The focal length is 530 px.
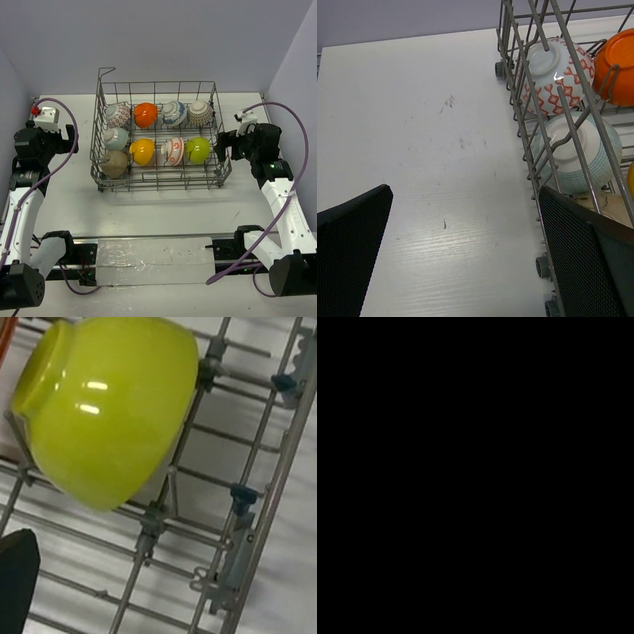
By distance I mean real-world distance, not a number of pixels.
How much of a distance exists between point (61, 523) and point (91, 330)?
0.477ft

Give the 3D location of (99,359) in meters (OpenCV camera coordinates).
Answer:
(-0.027, -0.053, 0.249)

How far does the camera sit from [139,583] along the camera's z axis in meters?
0.346

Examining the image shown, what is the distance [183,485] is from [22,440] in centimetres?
11.5

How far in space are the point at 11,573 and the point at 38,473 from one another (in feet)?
0.685

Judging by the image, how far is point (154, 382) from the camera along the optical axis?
0.245 m

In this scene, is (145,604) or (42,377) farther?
(145,604)

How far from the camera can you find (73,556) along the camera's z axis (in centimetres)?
35.5

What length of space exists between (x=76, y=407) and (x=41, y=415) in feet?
0.065

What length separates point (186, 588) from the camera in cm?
33.9

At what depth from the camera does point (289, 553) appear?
0.336 meters

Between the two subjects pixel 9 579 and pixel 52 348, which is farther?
pixel 52 348

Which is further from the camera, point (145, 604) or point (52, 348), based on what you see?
point (145, 604)

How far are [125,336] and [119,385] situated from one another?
0.025 m

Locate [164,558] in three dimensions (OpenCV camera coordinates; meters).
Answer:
(0.004, 0.054, 0.345)

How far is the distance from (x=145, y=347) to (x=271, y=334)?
0.148 m

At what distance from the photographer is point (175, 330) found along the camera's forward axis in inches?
10.27

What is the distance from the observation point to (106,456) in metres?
0.251

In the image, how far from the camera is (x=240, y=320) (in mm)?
369

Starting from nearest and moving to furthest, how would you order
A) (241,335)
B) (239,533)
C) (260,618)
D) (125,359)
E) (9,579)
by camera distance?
(9,579) < (125,359) < (239,533) < (260,618) < (241,335)

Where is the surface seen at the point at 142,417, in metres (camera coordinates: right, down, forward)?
(-0.007, -0.026, 0.245)

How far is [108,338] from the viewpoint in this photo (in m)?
0.252

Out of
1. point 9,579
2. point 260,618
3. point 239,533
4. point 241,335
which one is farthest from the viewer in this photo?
point 241,335
